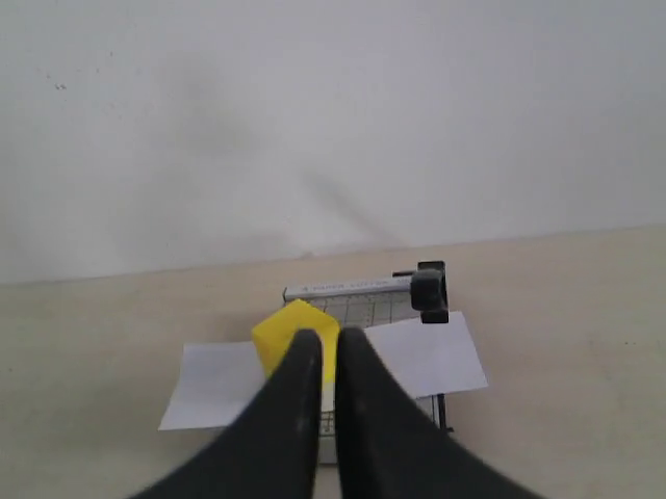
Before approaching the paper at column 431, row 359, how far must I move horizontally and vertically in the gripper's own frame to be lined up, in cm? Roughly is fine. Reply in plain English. To center the paper at column 431, row 359 on the tool axis, the gripper moves 10 centimetres right and 22 centimetres down.
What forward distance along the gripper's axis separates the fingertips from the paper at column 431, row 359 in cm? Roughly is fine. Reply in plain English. The approach-axis offset between the TCP and the paper at column 431, row 359 is 31 centimetres.
